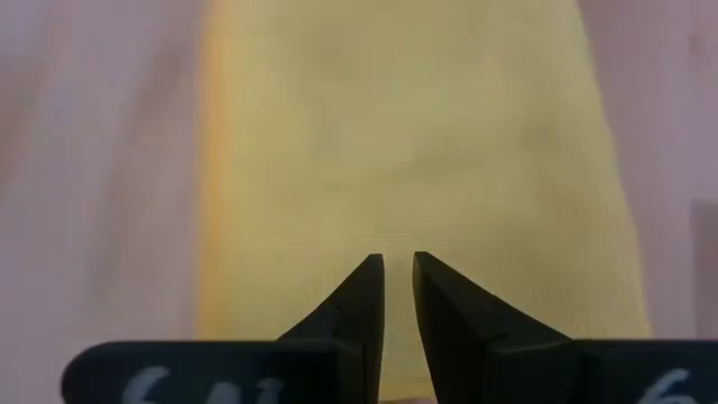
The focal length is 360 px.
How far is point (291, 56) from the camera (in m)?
0.155
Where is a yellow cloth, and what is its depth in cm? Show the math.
Pixel: (407, 136)
Endpoints: (203, 199), (623, 199)
Span in the image = 623 − 203 = 420 px
Real span ≈ 15.8 cm
Depth = focal length × real span / span in the image = 360 × 15.8 / 420 = 13.5 cm
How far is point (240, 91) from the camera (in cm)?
15.3
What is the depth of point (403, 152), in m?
0.142
